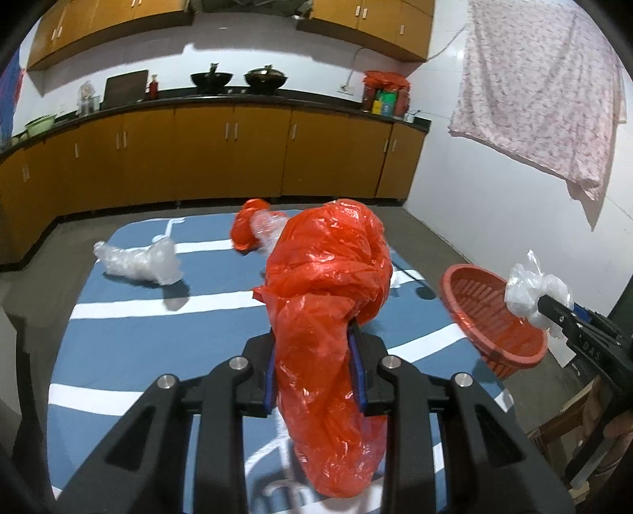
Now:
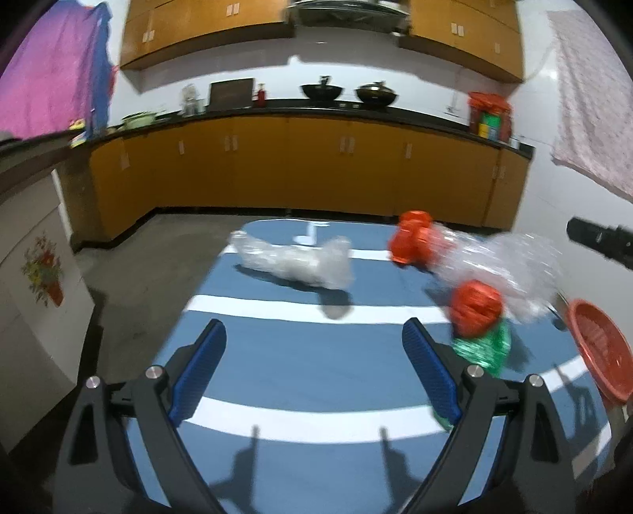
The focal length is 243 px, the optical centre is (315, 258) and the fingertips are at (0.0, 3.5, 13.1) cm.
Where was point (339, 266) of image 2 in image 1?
[162, 265]
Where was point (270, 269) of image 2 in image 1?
[124, 273]
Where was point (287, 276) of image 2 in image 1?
[137, 277]
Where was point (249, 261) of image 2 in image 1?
[110, 268]
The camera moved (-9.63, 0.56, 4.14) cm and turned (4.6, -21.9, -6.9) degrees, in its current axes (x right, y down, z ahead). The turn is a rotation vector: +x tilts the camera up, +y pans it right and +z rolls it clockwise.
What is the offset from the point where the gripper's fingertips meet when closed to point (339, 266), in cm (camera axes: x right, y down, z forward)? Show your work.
Match in image 1: (162, 265)
Lens distortion: too large to triangulate
Depth ≈ 24.5 cm
Right of the camera = (x - centre x) * depth / focal length = (339 - 315) * 24.5 / 243 = 2.4 cm
Down from the camera = (y - centre y) * depth / focal length = (266 - 258) * 24.5 / 243 = 0.8 cm
From the fingertips = (right, down, depth) - fingertips = (2.4, 0.8, 24.5) - (0.0, 3.5, 13.1) = (2.4, -2.7, 11.4) cm
Between the fingers? no
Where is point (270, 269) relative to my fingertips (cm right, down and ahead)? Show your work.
Match in image 1: (124, 273)
Lens distortion: too large to triangulate
Depth ≈ 30.6 cm
Right of the camera ≈ -5.8 cm
Down from the camera ≈ 1.3 cm
From the fingertips = (right, down, depth) - fingertips = (-5.8, 1.3, 30.6) - (0.0, 3.5, 13.1) = (-5.8, -2.2, 17.5) cm
Between the fingers? no
